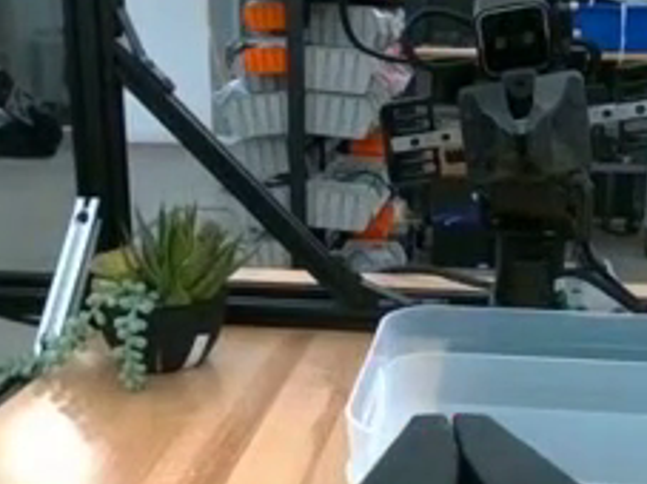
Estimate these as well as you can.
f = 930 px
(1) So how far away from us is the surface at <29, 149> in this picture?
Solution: It's 32.8 in away.
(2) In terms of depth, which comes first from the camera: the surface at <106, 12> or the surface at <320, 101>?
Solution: Going with the surface at <106, 12>.
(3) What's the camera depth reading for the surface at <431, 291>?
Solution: That's 32.2 in.
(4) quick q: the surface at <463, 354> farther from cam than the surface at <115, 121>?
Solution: no
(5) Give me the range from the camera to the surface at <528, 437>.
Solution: About 15.5 in.
